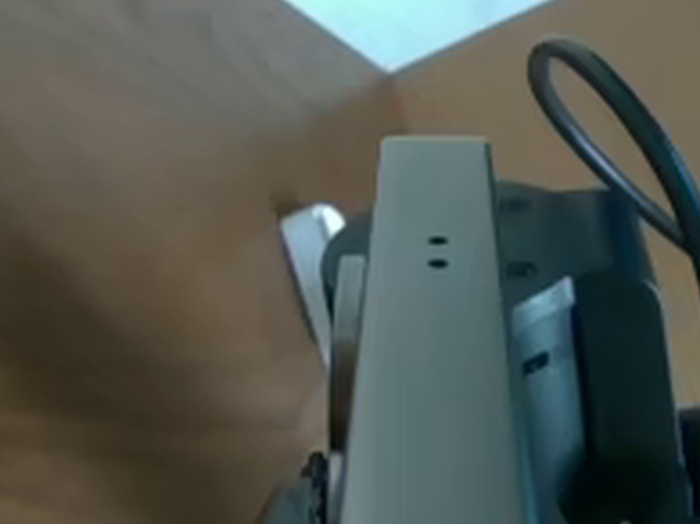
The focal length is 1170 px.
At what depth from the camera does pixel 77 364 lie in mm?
477

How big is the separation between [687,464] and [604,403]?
0.164 feet

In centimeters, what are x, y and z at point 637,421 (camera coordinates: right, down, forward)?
(5.9, 3.3, 24.1)

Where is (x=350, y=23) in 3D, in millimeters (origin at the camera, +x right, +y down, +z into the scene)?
(1, -215, 1039)

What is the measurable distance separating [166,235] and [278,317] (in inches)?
4.69

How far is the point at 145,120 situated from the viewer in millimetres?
619

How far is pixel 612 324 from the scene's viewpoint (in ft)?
0.772

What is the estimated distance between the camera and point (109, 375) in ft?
1.633

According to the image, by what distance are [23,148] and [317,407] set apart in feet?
0.857

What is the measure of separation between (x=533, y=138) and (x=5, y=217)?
0.746 m

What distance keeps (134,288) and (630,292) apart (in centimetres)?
34.5

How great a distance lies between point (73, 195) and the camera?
1.721 ft

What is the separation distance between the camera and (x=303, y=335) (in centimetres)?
71.5

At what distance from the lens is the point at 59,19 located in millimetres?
569

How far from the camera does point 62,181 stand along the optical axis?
0.518 meters

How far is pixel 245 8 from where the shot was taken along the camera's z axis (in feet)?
2.773

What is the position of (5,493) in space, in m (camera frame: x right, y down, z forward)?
(-0.114, 0.076, 0.411)
